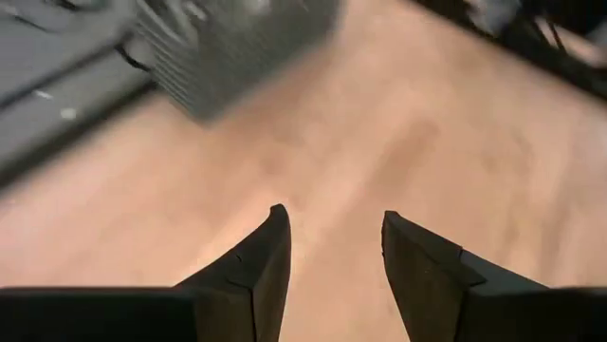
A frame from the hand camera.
distance to the point at <328, 134> minus distance to the point at <317, 328> (inches) ... 5.0
more distant of the point at <528, 167> / the point at <117, 176> ... point at <528, 167>
closest to lens, the point at <582, 97> or the point at <518, 209> ... point at <518, 209>
the point at <120, 105> camera depth (inches) ... 16.0
spatial distance the point at <528, 167> to the point at <120, 105> (inches) ... 23.6
the point at <518, 209> to the point at <117, 176> dist (inches) ... 20.8
